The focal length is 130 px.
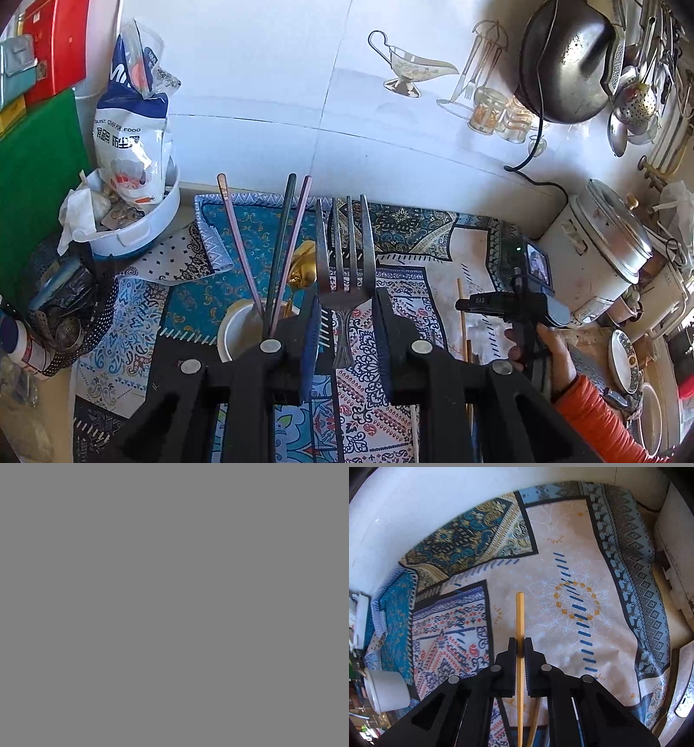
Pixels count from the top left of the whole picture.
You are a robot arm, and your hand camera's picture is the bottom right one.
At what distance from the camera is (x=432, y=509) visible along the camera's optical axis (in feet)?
0.396

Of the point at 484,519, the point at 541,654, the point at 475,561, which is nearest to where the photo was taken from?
the point at 541,654

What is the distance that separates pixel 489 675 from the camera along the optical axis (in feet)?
0.235

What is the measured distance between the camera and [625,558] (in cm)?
13.3

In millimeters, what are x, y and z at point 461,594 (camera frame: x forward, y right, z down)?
(177, -79, -22)

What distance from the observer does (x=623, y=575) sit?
0.131 m

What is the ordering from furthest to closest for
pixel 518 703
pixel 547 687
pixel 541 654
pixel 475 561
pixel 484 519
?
pixel 475 561 → pixel 484 519 → pixel 518 703 → pixel 541 654 → pixel 547 687

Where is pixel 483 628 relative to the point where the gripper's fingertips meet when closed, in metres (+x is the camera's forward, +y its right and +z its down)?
(0.027, -0.042, -0.014)

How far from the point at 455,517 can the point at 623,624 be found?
26.2cm

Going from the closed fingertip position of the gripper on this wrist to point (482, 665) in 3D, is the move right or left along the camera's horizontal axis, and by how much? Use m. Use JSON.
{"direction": "left", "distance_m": 0.041}

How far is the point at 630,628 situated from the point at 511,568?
0.545 feet

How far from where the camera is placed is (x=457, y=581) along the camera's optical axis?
182 millimetres

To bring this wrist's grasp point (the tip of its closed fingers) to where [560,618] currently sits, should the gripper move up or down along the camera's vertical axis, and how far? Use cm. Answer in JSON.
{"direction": "up", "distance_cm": 2.6}

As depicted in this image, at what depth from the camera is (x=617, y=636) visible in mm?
113

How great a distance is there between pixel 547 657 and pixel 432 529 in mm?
248

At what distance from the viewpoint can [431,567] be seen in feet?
0.697

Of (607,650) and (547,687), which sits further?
(607,650)

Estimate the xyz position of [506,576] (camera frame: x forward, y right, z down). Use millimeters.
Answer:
(164, -14, -42)

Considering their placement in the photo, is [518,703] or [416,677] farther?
[416,677]

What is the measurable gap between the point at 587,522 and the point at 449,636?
24.9cm

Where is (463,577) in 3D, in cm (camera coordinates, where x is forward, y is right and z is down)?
(18.0, -7.9, -4.6)

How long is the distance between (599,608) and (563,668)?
0.252 ft

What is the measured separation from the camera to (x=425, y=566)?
0.211 meters

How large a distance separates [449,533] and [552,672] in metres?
0.213

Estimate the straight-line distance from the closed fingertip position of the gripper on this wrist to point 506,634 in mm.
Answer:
24

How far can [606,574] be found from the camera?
13.8 cm
